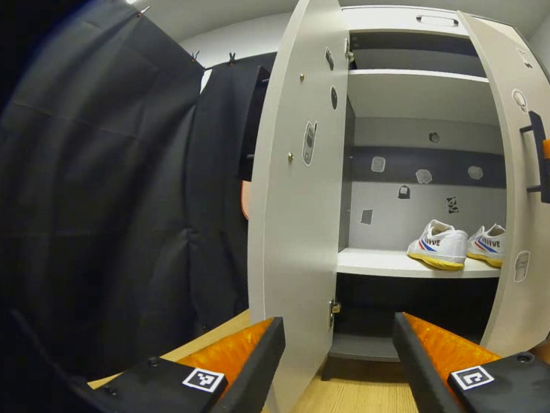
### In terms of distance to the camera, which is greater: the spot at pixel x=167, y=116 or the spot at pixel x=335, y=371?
Between the spot at pixel x=167, y=116 and the spot at pixel x=335, y=371, the more distant from the lens is the spot at pixel x=167, y=116.

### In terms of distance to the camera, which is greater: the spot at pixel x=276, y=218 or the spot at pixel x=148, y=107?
Between the spot at pixel x=276, y=218 and the spot at pixel x=148, y=107, the more distant from the lens is the spot at pixel x=148, y=107.

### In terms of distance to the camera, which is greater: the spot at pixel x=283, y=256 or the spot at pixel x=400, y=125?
Between the spot at pixel x=283, y=256 and the spot at pixel x=400, y=125, the more distant from the lens is the spot at pixel x=400, y=125.

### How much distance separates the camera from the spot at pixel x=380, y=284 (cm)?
Measured from the camera, the spot at pixel x=380, y=284 is 60.5 cm away.

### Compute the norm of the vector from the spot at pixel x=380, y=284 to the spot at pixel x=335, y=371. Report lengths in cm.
The distance of the spot at pixel x=380, y=284 from the spot at pixel x=335, y=371 is about 31.3 cm.

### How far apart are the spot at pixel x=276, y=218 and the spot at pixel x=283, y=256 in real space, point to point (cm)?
The distance of the spot at pixel x=276, y=218 from the spot at pixel x=283, y=256 is about 4.2 cm.

